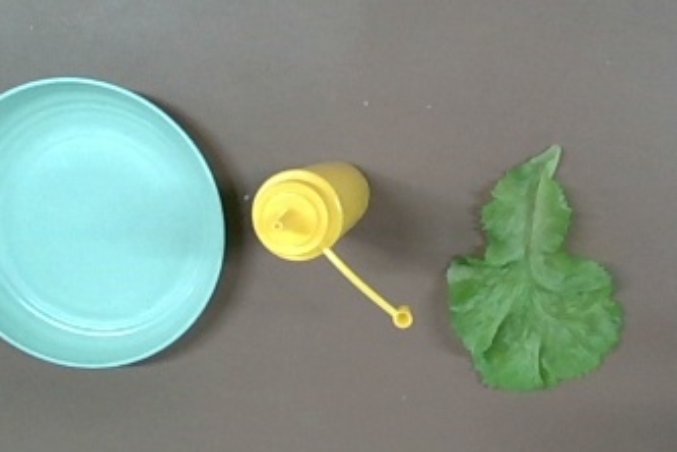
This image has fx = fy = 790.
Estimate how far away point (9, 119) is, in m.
0.53
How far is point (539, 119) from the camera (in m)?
0.53
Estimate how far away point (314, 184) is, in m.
0.41
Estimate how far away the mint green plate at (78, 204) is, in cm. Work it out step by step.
Physical size: about 19.8 cm
Edge pixels: (18, 347), (142, 98)
Apparent size = sqrt((142 - 18)^2 + (347 - 98)^2) = 278 px
Distance = focal length * physical size / apparent size = 790 * 19.8 / 278 = 56.3 cm
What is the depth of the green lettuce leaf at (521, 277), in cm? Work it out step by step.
Physical size: about 13.8 cm
Edge pixels: (491, 200), (562, 379)
Apparent size = sqrt((562 - 491)^2 + (379 - 200)^2) = 193 px
Distance = focal length * physical size / apparent size = 790 * 13.8 / 193 = 56.5 cm
